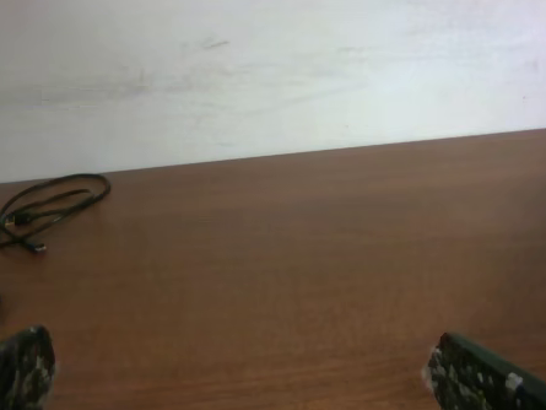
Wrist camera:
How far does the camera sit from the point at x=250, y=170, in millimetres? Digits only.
591
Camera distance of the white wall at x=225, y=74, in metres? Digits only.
0.57
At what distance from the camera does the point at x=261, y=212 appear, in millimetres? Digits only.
482
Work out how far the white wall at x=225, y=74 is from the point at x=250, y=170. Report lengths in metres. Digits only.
0.14
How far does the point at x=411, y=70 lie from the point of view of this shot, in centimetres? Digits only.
58
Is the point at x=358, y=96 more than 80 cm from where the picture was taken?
No.
